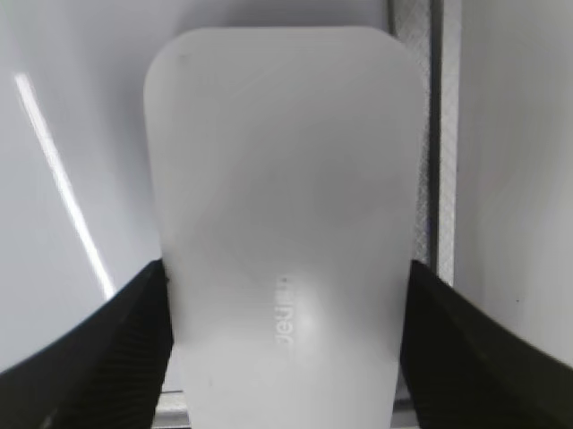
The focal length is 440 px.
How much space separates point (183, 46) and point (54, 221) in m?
0.092

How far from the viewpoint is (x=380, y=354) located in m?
0.116

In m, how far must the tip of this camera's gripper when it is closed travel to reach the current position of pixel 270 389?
0.028

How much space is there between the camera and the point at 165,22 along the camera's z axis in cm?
12.2

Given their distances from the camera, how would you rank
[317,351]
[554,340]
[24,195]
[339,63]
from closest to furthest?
[339,63], [317,351], [24,195], [554,340]

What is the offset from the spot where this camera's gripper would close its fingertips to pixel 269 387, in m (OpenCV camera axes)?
(-0.004, 0.027, 0.000)

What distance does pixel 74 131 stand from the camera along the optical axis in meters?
0.136

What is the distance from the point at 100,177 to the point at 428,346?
0.359ft

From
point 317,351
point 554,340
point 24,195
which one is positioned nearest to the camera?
point 317,351

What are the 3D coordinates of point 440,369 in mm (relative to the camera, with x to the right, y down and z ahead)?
(31, 35, 91)

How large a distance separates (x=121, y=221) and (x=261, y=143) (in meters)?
0.077

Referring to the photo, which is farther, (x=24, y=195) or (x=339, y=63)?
(x=24, y=195)

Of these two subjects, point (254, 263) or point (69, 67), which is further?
point (69, 67)

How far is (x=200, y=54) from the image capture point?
0.297 ft

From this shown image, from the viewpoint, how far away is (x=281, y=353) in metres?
0.116

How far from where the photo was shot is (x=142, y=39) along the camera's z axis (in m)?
0.124

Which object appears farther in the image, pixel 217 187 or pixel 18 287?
pixel 18 287

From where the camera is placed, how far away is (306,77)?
0.297ft

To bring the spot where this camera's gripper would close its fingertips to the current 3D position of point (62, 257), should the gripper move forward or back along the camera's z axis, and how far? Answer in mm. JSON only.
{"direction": "forward", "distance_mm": 36}

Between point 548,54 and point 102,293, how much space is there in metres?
0.166

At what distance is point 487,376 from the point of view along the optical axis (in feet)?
0.235

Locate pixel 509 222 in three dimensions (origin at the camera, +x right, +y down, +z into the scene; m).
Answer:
(0.075, 0.008, 0.150)

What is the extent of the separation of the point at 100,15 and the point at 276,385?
0.369 ft

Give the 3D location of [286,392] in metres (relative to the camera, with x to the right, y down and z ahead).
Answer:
(-0.001, 0.054, 0.122)

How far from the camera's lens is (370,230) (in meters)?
0.102

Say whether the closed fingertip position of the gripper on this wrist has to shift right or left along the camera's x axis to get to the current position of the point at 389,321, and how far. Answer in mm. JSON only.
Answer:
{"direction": "right", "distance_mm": 27}

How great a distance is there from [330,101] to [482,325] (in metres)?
0.054
